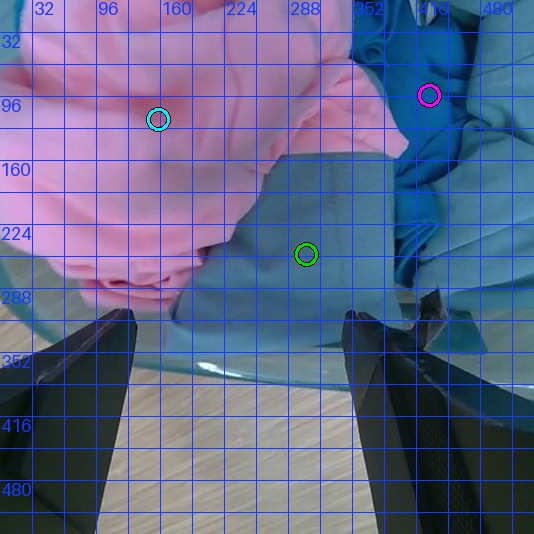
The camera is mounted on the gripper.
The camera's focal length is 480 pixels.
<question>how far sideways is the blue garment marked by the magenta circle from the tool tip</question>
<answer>7.6 centimetres to the right.</answer>
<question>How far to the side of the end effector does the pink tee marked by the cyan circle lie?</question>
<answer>3.2 centimetres to the left.</answer>
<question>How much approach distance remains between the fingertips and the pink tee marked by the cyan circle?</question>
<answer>8.3 centimetres.</answer>
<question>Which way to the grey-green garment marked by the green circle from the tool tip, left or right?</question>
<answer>Right.</answer>
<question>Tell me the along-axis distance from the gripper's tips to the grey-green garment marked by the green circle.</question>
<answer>5.7 centimetres.</answer>
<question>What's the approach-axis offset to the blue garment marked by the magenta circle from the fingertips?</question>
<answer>9.5 centimetres.</answer>
